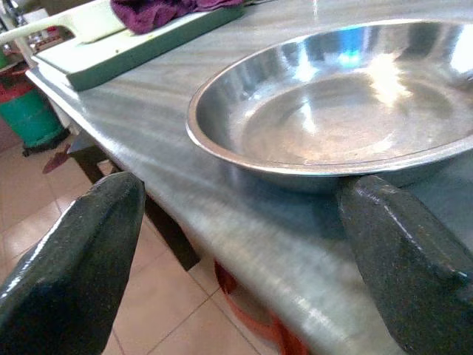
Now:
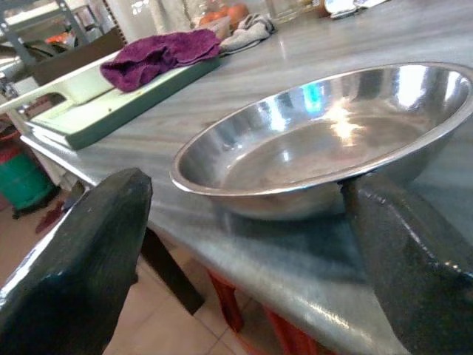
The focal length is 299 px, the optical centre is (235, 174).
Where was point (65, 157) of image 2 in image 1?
[66, 98]
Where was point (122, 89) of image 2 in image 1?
[133, 30]
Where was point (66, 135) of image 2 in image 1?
[67, 74]
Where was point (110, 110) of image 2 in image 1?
[117, 52]
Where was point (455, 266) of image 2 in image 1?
on the gripper
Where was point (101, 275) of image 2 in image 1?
on the gripper
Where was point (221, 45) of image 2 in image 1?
out of view
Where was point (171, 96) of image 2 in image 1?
[186, 44]
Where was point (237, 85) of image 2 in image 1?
[259, 38]
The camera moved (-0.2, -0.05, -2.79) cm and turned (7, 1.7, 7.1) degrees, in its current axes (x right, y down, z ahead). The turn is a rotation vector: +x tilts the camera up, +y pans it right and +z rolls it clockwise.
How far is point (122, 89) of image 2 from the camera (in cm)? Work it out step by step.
Match in image 1: (133, 30)
Lens distortion: small
With the camera's turn undone = (133, 30) rotated by (-7, -1.7, -7.1) degrees = (114, 85)
Parallax in x = 114 - 122 = -8 px, too small to triangulate
Depth: about 50.6 cm
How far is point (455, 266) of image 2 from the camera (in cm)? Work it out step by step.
Match in image 1: it moves with the camera, so can't triangulate
Depth: about 5.5 cm
